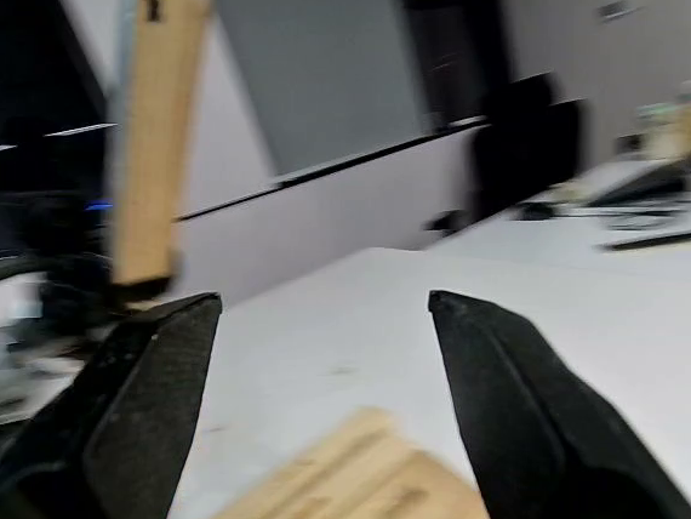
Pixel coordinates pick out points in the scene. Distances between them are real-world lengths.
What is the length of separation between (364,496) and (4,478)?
0.295m

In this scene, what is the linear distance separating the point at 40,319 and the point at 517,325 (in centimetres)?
28.7

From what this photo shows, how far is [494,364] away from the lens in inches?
2.59

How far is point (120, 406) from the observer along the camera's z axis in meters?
0.055

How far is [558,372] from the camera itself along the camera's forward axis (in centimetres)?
6.0

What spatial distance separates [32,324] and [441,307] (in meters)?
0.278

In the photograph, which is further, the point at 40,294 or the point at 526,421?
the point at 40,294

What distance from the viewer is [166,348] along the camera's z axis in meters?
0.069

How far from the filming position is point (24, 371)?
0.262 meters

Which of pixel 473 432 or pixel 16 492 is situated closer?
pixel 16 492

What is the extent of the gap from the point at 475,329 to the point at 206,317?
0.063 meters

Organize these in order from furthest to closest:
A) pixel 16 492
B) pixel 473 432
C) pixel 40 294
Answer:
pixel 40 294 > pixel 473 432 > pixel 16 492

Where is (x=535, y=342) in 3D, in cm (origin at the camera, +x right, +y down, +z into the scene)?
(3.4, 1.5, 6.7)

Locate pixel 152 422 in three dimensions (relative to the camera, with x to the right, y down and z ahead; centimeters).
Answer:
(-3.4, 2.8, 6.2)

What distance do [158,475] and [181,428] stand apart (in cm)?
1.0

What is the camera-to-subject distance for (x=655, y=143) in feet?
3.408

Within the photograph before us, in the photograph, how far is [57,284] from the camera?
0.229 meters

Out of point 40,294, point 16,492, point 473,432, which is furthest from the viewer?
point 40,294

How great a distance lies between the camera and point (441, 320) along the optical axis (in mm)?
91

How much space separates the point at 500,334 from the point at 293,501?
307mm

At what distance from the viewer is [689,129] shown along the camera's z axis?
3.077 feet

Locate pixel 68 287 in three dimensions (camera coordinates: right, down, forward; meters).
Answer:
(-0.174, 0.018, 0.228)
